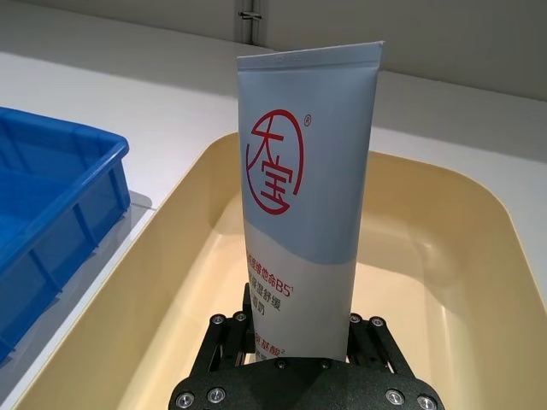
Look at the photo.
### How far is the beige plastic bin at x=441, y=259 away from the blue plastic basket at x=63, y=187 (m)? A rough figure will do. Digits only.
0.37

